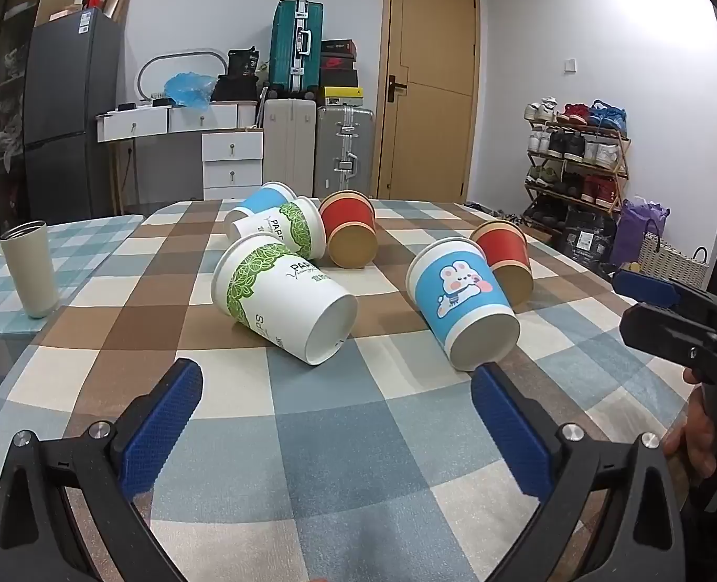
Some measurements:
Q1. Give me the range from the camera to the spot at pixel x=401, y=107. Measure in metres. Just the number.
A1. 2.59

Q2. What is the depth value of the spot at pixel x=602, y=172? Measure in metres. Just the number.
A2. 1.70

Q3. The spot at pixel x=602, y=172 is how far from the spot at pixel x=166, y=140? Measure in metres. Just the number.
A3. 3.28

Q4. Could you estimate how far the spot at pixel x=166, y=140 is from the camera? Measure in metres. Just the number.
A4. 1.99

